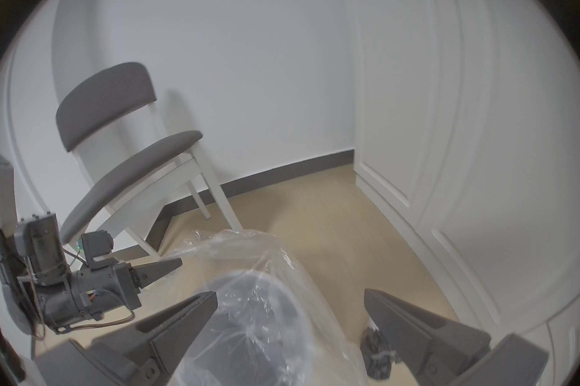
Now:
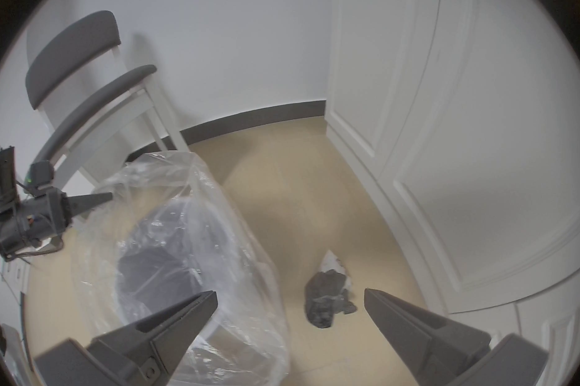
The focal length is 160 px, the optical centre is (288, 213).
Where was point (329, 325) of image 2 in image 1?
[387, 377]
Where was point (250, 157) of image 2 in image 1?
[287, 212]
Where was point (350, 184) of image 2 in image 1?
[387, 234]
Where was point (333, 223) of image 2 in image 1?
[376, 275]
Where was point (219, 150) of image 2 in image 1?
[255, 204]
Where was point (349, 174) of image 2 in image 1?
[384, 223]
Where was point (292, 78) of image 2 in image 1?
[319, 132]
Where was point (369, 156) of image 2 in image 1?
[404, 206]
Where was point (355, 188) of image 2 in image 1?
[392, 237]
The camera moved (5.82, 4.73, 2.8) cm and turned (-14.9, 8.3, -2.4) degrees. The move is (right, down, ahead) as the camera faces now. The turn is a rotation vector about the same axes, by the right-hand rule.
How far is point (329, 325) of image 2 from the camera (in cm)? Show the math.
Match in image 1: (387, 377)
Lens distortion: too large to triangulate
Depth by eye ≈ 21.6 cm
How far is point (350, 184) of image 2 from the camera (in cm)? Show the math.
Match in image 1: (387, 234)
Lens distortion: too large to triangulate
Depth by eye ≈ 54.6 cm
